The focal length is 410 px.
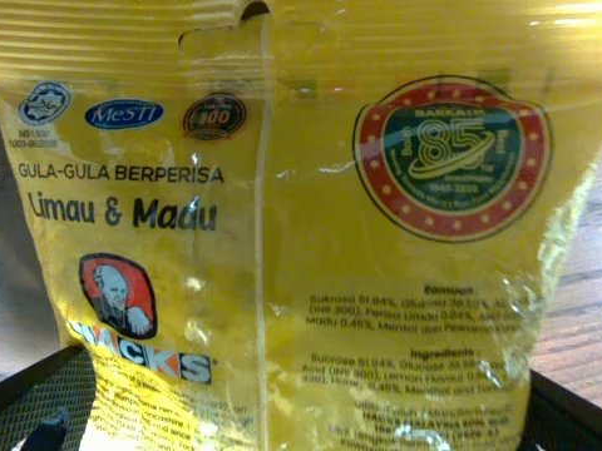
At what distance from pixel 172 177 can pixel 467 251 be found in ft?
0.162

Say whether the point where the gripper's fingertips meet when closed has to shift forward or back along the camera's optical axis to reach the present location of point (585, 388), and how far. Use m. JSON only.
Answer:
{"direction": "forward", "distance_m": 0.042}

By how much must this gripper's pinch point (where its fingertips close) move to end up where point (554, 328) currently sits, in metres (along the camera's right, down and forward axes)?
(0.083, -0.003, 0.031)

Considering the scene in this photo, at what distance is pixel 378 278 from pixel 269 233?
0.062ft

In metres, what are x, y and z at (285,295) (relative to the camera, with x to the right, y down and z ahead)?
(-0.003, 0.011, 0.066)

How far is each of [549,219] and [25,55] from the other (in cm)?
9.7

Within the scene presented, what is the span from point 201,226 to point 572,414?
67mm

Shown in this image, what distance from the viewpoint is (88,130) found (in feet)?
0.232

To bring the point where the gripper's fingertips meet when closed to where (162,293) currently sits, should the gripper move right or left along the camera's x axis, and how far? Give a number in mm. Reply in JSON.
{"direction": "left", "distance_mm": 18}

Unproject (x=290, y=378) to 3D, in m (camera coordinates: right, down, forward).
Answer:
(-0.002, 0.026, 0.068)

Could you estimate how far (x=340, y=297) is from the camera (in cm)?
6.6

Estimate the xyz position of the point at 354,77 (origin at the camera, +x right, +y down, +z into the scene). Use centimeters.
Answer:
(0.9, -2.6, 7.2)

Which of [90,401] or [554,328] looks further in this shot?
[554,328]

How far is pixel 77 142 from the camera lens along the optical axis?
0.070 metres

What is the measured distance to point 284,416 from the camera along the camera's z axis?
0.227 ft

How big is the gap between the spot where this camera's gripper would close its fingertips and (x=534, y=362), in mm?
86

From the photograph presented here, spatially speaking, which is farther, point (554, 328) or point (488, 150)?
point (554, 328)

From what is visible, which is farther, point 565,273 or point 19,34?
point 565,273

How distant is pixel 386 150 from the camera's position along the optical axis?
66mm

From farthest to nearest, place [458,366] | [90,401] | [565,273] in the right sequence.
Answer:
[565,273], [90,401], [458,366]

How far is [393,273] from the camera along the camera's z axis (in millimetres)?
65

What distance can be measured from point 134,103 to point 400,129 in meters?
0.047

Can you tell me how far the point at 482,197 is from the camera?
65 millimetres

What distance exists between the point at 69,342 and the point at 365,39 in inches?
3.30

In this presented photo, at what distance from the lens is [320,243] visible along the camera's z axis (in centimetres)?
6.6

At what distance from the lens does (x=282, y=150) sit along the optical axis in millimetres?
67

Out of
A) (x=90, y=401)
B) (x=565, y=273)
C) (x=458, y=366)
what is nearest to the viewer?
(x=458, y=366)
